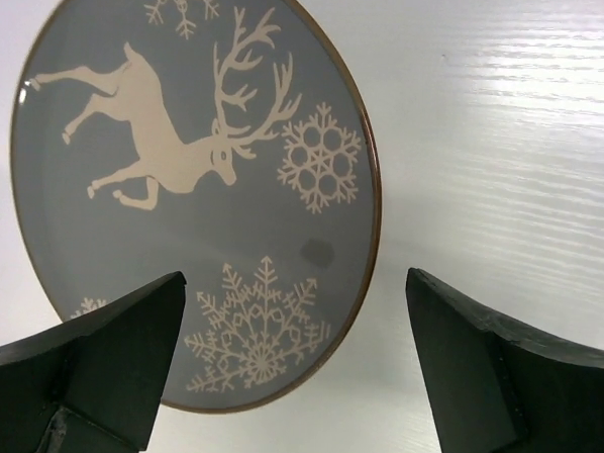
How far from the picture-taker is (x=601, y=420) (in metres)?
0.054

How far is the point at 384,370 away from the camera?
20.1 centimetres

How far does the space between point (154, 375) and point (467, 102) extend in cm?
16.0

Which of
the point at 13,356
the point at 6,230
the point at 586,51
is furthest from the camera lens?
the point at 6,230

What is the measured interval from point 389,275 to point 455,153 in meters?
0.064

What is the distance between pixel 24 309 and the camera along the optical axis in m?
0.300

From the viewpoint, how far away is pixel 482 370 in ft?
0.280

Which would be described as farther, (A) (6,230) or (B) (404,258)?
(A) (6,230)

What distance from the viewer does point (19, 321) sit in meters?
0.304

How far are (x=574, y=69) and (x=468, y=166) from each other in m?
0.053

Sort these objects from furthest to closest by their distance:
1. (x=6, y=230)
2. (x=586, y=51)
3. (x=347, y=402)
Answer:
1. (x=6, y=230)
2. (x=347, y=402)
3. (x=586, y=51)

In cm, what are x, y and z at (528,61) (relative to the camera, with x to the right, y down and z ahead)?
(9.2, -6.7, 15.9)

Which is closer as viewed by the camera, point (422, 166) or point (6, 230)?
point (422, 166)

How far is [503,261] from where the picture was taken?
17.3 centimetres

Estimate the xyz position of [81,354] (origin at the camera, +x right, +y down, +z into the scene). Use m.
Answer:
(-0.046, 0.026, 0.083)

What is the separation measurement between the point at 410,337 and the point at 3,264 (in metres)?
0.300

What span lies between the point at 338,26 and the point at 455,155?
0.080 metres

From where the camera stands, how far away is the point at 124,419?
0.101 m

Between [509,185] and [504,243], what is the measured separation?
0.025m

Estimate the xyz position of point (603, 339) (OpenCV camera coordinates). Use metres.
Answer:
(0.127, 0.047, 0.163)

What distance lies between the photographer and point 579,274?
0.163 m

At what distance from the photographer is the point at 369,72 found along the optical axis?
7.20 inches

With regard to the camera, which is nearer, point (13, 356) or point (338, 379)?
point (13, 356)
